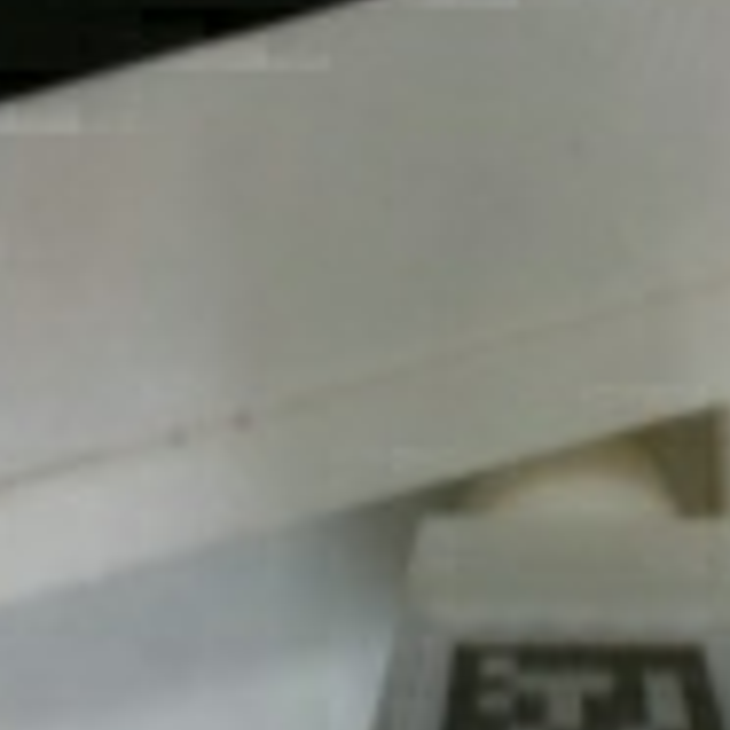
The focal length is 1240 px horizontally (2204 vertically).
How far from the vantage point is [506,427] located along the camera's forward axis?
0.119m

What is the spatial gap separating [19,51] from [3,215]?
1.25 inches

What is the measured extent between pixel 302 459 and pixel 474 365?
0.058 feet

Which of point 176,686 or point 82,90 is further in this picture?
point 176,686

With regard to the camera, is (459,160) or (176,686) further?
(176,686)

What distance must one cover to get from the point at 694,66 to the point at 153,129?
0.165 feet

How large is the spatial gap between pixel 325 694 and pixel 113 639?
0.085ft

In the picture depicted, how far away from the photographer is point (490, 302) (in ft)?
0.386

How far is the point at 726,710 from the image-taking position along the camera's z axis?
3.30 inches

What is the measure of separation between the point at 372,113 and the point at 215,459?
0.025m

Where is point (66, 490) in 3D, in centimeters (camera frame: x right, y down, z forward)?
(-2.9, 0.7, 12.6)

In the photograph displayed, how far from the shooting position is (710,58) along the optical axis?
112 millimetres

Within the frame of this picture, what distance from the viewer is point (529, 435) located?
4.67 inches

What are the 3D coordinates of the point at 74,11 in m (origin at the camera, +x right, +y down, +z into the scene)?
(-0.033, -0.023, 0.150)

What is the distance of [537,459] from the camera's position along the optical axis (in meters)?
0.124

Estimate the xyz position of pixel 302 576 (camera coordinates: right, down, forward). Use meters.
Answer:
(-0.008, 0.014, 0.152)

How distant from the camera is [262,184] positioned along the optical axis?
0.119m

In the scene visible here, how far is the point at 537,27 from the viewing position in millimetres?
114

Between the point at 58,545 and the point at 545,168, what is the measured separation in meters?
0.052

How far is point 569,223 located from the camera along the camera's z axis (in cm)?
11.6

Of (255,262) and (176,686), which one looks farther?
(176,686)
